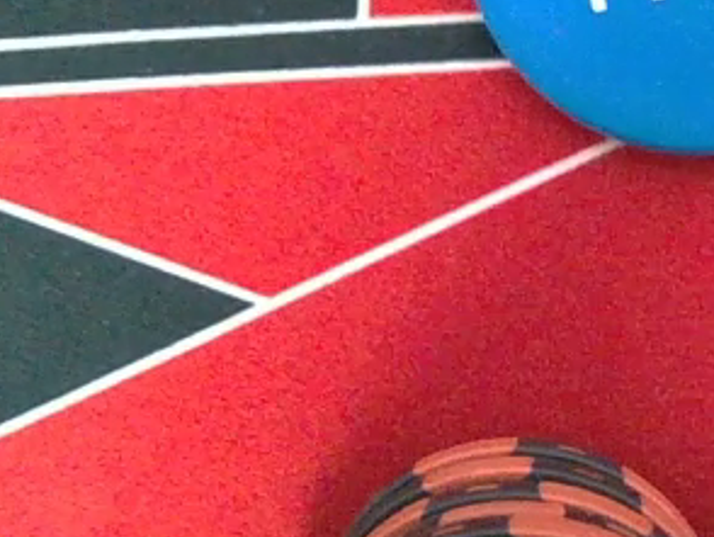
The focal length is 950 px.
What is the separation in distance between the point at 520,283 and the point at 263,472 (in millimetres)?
33

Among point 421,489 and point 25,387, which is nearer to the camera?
point 421,489

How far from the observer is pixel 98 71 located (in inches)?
4.12

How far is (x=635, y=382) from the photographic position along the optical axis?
94mm

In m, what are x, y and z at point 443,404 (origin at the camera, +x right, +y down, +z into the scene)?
(0.009, 0.014, 0.098)

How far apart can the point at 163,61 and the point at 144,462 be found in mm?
42

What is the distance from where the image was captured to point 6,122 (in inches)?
4.20

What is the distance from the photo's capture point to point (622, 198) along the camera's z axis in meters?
0.094

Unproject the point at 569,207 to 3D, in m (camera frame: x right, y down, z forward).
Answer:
(0.022, -0.006, 0.095)

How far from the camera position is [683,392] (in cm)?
9.3

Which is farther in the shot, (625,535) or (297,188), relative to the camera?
(297,188)

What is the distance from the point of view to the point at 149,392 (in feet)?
0.342

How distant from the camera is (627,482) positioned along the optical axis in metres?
0.087

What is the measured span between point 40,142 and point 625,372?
0.217ft

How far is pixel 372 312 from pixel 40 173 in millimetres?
38

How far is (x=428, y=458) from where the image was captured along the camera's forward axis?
9.3 centimetres

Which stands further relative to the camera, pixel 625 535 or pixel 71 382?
pixel 71 382

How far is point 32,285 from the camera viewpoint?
10.6 centimetres

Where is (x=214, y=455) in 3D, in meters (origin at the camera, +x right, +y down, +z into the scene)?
(-0.014, 0.020, 0.103)

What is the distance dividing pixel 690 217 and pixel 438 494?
0.038 m
